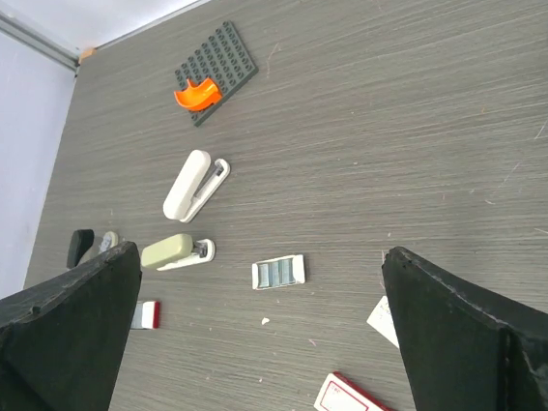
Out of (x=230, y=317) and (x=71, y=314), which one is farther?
(x=230, y=317)

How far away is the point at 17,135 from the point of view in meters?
0.90

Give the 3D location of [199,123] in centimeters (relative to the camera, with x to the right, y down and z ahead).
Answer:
(-11.3, -12.4, 63.2)

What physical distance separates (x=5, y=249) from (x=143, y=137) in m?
0.43

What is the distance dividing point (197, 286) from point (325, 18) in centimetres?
39.0

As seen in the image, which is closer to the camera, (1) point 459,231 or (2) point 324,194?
(1) point 459,231

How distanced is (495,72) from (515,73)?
18 millimetres

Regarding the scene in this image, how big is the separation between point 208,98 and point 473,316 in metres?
0.56

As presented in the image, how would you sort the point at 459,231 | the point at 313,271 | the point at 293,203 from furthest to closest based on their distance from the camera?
the point at 293,203
the point at 313,271
the point at 459,231

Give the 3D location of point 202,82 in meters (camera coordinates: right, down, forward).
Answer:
(-0.105, -0.180, 0.610)

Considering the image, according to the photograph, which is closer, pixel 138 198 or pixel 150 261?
pixel 150 261

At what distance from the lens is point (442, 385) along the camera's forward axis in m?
0.10

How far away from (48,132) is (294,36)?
66.9cm

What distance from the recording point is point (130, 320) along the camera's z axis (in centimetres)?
13.7

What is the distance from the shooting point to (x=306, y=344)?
440 millimetres

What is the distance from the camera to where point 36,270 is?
79.6 cm

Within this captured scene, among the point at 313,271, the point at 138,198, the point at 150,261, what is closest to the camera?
the point at 313,271

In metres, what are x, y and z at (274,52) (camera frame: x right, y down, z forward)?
(0.000, -0.215, 0.586)

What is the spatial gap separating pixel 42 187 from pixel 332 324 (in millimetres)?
789

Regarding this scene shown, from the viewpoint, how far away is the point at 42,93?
94.1cm

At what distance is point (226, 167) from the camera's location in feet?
1.86

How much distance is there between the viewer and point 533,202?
14.03 inches

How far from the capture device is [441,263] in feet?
1.27
